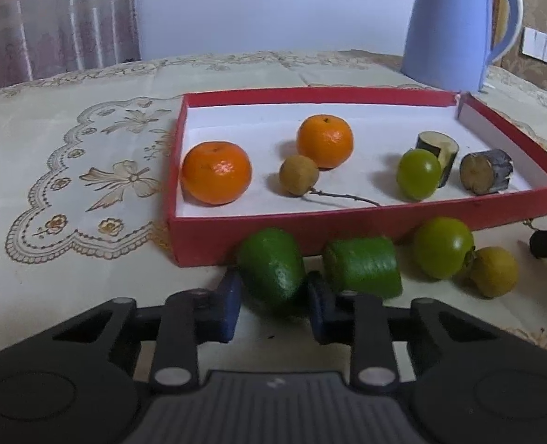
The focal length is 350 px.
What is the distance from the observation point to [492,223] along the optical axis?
0.209 meters

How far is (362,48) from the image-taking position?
1044 millimetres

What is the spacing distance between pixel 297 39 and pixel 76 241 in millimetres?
1089

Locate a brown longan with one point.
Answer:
[298, 175]

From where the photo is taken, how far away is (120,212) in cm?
21.6

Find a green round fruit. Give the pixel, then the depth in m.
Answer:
(418, 174), 0.221 m

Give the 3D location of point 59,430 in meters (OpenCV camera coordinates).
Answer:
(-0.036, 0.036, 0.043)

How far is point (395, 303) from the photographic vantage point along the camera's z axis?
0.543 feet

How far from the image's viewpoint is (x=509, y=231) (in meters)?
0.212

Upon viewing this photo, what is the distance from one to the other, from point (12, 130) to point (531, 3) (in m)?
1.274

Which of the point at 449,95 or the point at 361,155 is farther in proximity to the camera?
the point at 449,95

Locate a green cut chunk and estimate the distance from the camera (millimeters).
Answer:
(365,268), 144 millimeters

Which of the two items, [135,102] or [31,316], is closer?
[31,316]

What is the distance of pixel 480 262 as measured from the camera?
16.2cm

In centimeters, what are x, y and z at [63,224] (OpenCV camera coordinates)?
(-14.0, 0.4, 20.3)

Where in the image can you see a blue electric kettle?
(453, 23)

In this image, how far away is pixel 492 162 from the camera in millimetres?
225

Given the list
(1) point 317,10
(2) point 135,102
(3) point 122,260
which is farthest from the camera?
(1) point 317,10

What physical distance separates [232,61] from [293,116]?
27.5 cm

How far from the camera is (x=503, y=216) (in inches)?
8.11

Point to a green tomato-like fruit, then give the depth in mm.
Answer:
(444, 248), 167 mm

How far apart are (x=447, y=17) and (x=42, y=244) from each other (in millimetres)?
592

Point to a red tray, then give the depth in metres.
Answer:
[379, 224], 0.182 metres
